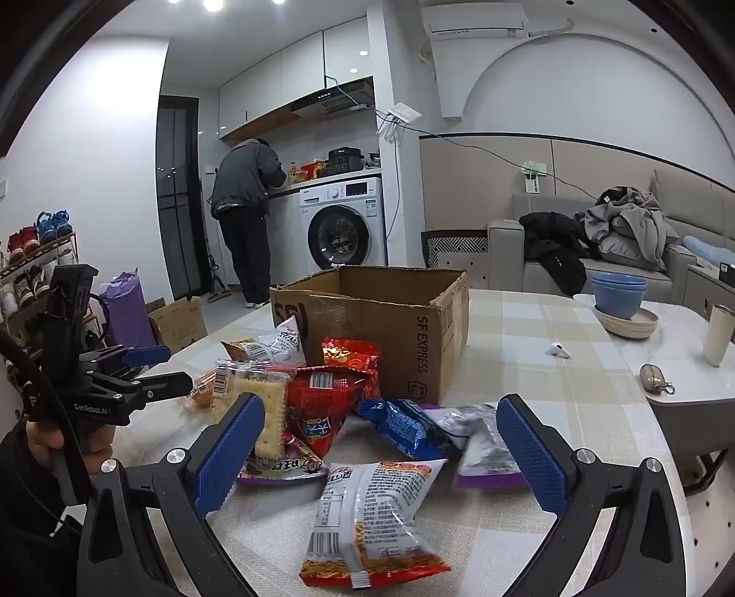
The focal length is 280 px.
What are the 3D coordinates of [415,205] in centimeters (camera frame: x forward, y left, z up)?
(196.1, -25.2, 83.0)

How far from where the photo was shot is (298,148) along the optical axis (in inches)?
89.38

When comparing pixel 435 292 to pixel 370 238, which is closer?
pixel 435 292

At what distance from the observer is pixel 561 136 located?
1510 millimetres

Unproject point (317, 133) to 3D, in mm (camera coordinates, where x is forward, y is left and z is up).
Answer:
(2156, 586, 1711)

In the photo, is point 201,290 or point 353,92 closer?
point 353,92

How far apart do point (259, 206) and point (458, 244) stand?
5.025 ft

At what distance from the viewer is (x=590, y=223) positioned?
4.427ft

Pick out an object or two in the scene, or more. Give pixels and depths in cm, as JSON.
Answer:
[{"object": "open cardboard box", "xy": [381, 317], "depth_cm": 24.1}, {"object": "white noodle-snack bag", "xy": [368, 515], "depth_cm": 12.2}]

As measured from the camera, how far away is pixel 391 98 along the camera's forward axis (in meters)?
1.430

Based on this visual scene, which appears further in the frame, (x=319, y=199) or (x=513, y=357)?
(x=319, y=199)

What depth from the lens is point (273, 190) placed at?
203.4 centimetres

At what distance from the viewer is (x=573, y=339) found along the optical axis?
0.354 meters

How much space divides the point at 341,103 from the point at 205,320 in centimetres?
207.3

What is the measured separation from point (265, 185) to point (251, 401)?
2.223 meters

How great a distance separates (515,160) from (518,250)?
3.282 feet

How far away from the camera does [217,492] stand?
60mm

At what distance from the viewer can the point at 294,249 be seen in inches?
85.31
